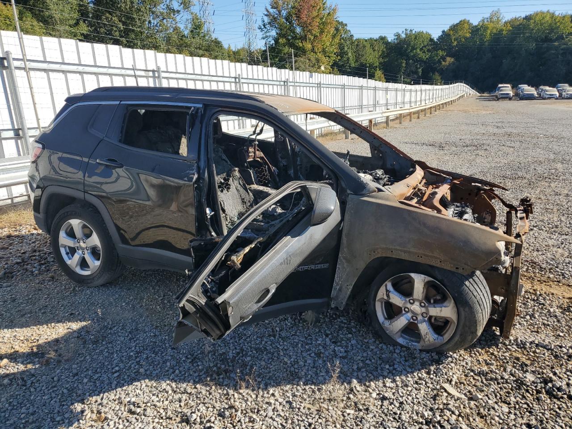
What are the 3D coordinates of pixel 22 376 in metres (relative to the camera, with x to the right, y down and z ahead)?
(-1.84, 1.13, 2.76)

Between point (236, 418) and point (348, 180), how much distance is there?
1783 millimetres

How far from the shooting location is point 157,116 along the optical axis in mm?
3926

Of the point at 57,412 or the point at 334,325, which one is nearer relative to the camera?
the point at 57,412

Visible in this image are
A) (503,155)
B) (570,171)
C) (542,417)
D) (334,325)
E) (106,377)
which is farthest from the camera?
(503,155)

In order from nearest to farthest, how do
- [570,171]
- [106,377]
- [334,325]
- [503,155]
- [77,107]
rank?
1. [106,377]
2. [334,325]
3. [77,107]
4. [570,171]
5. [503,155]

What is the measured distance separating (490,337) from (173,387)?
239cm

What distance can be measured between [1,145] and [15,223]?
5.08 feet

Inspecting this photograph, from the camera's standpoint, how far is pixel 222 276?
269 centimetres

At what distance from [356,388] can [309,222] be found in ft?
3.76

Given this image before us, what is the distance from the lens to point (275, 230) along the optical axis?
293 cm

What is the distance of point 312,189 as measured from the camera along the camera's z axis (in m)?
2.79

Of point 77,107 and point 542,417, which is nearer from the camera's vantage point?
point 542,417

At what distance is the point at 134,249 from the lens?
366 cm

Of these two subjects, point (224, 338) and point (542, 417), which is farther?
point (224, 338)

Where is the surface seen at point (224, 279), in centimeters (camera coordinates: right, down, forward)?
(-42, 44, 271)

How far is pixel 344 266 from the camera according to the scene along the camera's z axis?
297 cm

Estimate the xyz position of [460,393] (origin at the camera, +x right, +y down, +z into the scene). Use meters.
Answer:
(1.12, 1.15, 2.54)

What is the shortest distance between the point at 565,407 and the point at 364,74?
56.6 m

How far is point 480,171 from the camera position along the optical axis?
8914 millimetres

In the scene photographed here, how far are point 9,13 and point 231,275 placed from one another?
95.5 ft

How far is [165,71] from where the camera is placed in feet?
31.8

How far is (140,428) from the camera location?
92.1 inches
